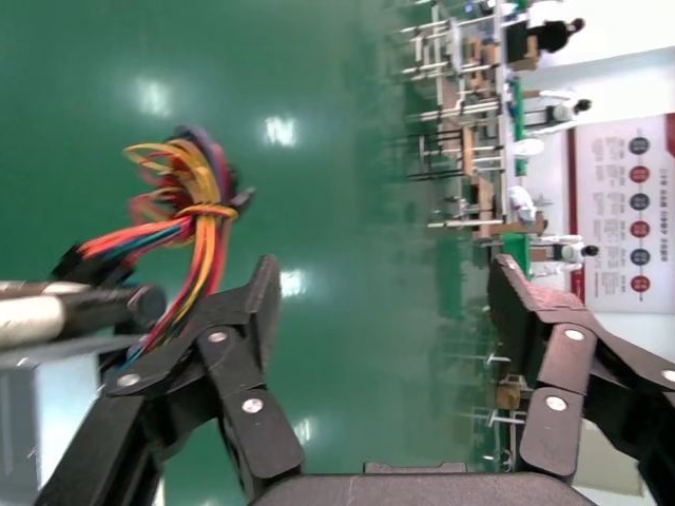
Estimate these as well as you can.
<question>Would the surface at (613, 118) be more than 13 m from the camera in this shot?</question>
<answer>No</answer>
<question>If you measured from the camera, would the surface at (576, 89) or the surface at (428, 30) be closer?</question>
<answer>The surface at (428, 30)</answer>
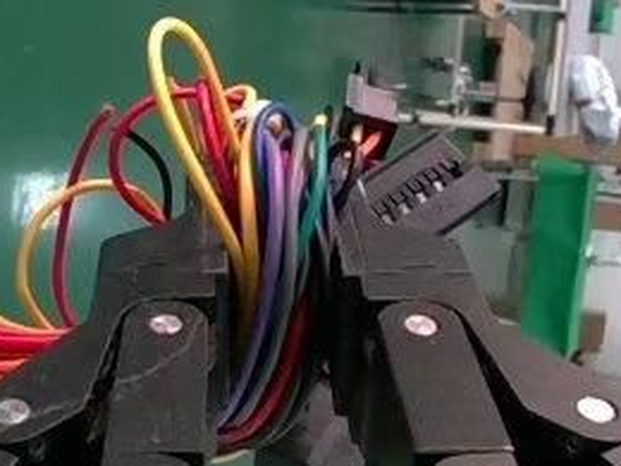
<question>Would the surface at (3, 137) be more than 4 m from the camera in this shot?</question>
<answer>No</answer>
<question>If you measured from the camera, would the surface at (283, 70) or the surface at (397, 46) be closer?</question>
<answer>The surface at (283, 70)</answer>
